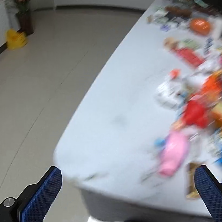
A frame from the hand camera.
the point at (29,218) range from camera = 0.065 m
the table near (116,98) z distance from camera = 0.373 m
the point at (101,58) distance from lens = 1.787 m
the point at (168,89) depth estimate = 0.363 m
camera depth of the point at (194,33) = 0.659 m
